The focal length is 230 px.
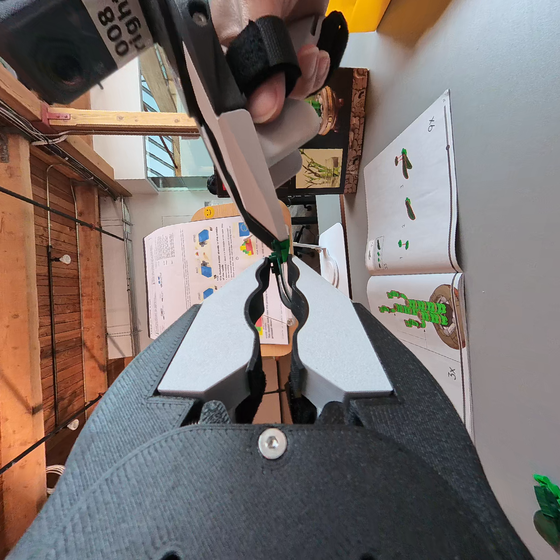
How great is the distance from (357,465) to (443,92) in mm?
356

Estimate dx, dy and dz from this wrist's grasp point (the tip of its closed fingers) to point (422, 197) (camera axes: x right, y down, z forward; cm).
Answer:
(17.9, -8.8, 14.0)

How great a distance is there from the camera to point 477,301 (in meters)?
0.235

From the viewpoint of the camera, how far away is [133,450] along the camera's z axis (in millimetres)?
52

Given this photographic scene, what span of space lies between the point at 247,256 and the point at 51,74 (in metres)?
0.392

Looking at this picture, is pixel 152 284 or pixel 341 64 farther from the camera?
pixel 152 284

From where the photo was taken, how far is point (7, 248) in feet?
8.031

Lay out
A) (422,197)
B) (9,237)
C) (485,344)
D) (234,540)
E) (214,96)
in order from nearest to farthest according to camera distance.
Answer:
(234,540) → (214,96) → (485,344) → (422,197) → (9,237)

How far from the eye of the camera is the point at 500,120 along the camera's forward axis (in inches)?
7.98

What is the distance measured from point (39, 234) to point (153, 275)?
12.115ft

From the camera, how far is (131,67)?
12.882 ft

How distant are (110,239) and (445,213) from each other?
16.896 ft

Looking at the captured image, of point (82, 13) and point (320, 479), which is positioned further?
point (82, 13)

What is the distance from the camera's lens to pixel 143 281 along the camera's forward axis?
4.379 meters

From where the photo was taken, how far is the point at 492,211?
21.5cm

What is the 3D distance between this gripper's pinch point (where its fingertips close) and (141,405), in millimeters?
109

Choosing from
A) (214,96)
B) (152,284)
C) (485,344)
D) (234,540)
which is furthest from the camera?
(152,284)

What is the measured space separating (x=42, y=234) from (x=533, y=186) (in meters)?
4.392

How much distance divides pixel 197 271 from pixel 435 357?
0.466 metres

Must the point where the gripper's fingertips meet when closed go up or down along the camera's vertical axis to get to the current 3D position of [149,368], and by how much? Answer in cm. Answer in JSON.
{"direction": "down", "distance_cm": 4.1}

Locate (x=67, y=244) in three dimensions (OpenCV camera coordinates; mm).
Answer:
(-3164, -531, 3494)

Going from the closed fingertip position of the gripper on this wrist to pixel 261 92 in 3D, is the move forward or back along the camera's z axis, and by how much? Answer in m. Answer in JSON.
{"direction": "back", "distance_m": 0.037}

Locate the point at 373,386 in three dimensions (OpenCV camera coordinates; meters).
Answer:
(0.026, 0.030, 0.065)

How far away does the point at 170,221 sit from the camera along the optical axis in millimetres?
4550

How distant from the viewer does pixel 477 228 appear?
0.229m

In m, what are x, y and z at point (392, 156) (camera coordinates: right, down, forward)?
(0.164, -0.180, 0.343)

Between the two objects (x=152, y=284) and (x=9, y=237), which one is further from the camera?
(x=9, y=237)
